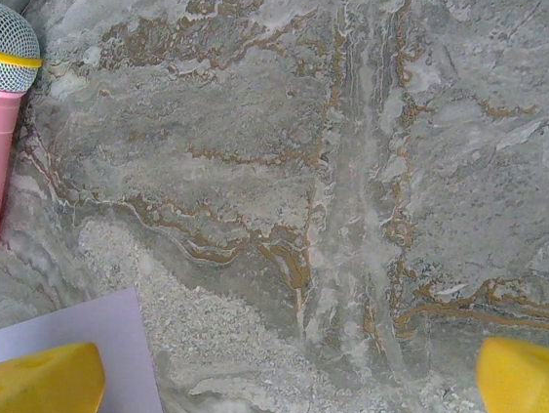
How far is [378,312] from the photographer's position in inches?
5.90

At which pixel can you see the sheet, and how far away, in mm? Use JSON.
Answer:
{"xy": [120, 322], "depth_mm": 230}

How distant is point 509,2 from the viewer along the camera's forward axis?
0.13m

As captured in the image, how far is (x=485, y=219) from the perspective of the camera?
5.14 inches

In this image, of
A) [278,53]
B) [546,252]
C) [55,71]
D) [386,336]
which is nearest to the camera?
[546,252]

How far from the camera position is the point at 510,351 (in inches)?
3.10

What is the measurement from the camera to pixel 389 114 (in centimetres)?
14.8

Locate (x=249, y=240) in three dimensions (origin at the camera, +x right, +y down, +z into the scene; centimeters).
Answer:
(-1.2, 1.6, 18.2)

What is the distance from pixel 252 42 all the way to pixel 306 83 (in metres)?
0.04

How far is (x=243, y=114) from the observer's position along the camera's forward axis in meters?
0.18

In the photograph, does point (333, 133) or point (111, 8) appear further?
point (111, 8)

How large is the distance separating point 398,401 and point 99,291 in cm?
18.5

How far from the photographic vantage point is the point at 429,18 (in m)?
0.14

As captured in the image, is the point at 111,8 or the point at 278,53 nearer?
the point at 278,53

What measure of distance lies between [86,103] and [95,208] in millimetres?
67

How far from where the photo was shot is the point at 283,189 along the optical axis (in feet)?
0.57

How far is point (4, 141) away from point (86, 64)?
0.09 meters

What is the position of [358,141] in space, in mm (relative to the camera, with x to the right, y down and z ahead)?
(34, -27, 154)
